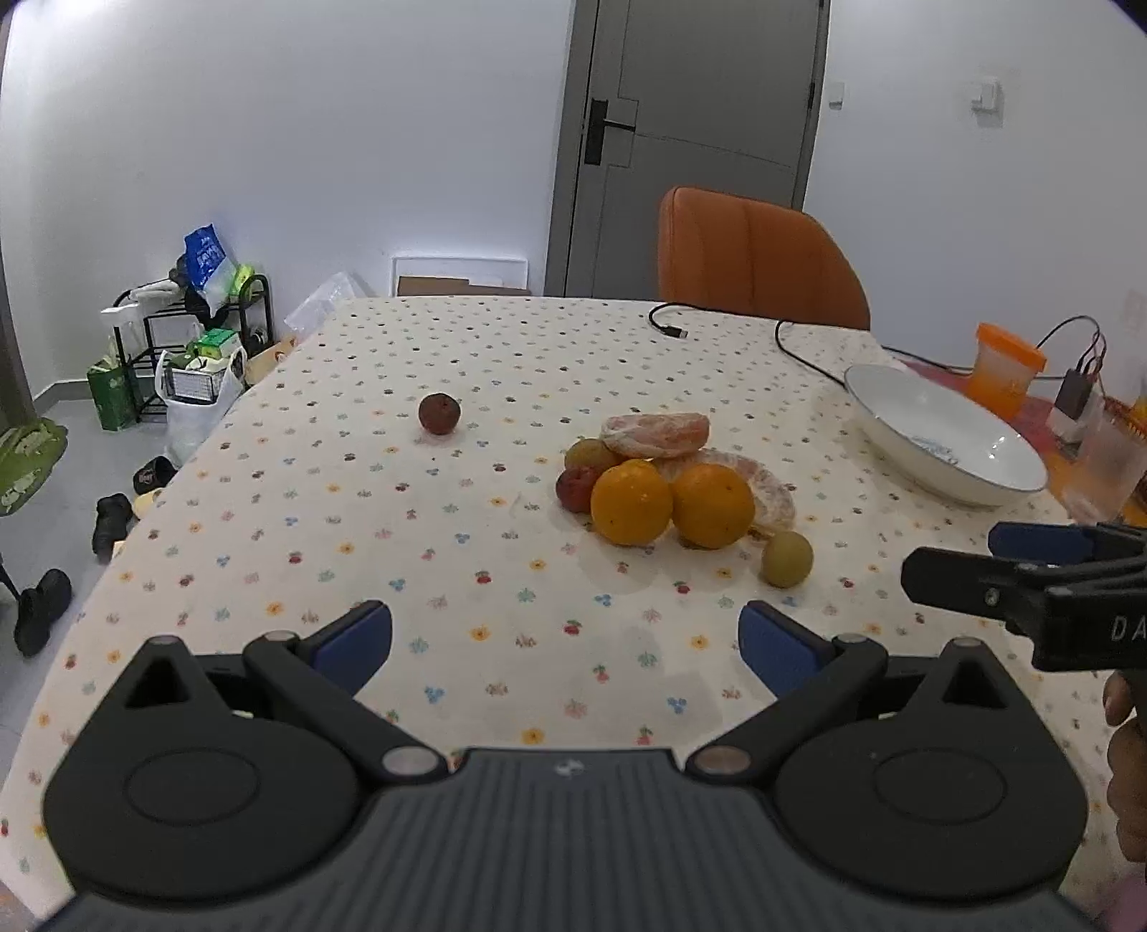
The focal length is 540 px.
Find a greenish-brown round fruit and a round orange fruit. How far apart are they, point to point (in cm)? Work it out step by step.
Greenish-brown round fruit: at (786, 561), depth ≈ 23.5 cm
Round orange fruit: at (715, 509), depth ≈ 24.4 cm
Gap in the image plane ≈ 4.2 cm
Depth gap = 24.4 − 23.5 = 0.9 cm
Straight-line distance = √(gap in the image plane² + depth gap²) = √(4.2² + 0.9²) = 4.3 cm
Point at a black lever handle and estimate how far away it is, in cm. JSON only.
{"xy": [595, 134], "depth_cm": 146.9}
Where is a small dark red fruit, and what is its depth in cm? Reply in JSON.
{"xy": [439, 412], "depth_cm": 31.8}
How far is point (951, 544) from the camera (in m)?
0.283
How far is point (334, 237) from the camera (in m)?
1.563
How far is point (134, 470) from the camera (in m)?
1.384
